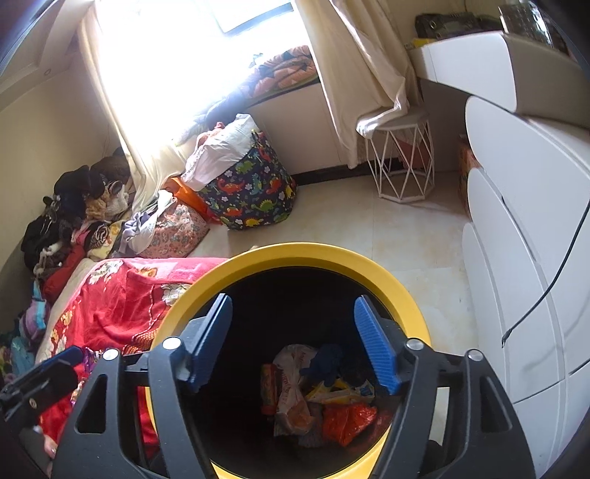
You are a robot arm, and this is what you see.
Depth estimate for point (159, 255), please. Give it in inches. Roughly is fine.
50
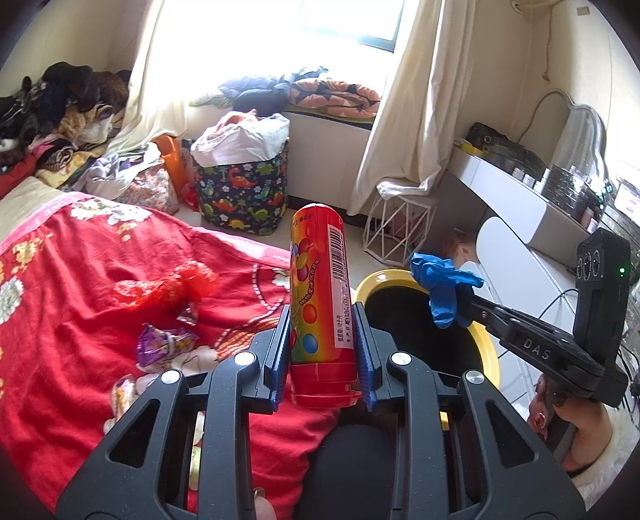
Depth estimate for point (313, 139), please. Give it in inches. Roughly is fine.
53
